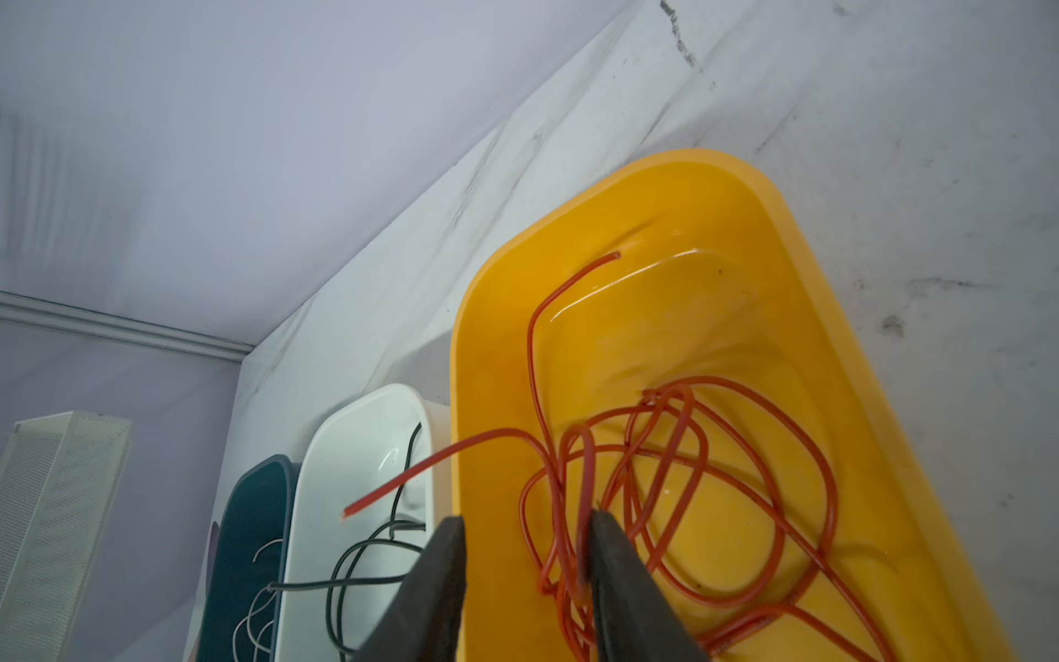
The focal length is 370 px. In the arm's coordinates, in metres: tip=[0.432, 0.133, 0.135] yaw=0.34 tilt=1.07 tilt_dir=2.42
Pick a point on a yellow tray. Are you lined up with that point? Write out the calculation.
Yellow tray: at (715, 299)
Spot straight below the gripper: (677, 513)
Gap right in the picture ≈ 0.034 m
Gap up in the picture ≈ 0.090 m
Picture right, in the arm's axes = (cos(yaw), sin(yaw)) = (cos(0.34), sin(0.34)) = (0.943, 0.333)
Picture up, in the arm's axes = (-sin(yaw), cos(yaw)) = (-0.333, 0.943)
Move = gap right * picture right + gap up * picture up = 0.034 * (0.943, 0.333) + 0.090 * (-0.333, 0.943) = (0.002, 0.096) m
New position = tip + move = (0.432, 0.133) + (0.002, 0.096) = (0.434, 0.229) m
Length of the move = sqrt(0.002^2 + 0.096^2) = 0.096 m
Lined up (within 0.02 m)? 0.096 >= 0.02, so no
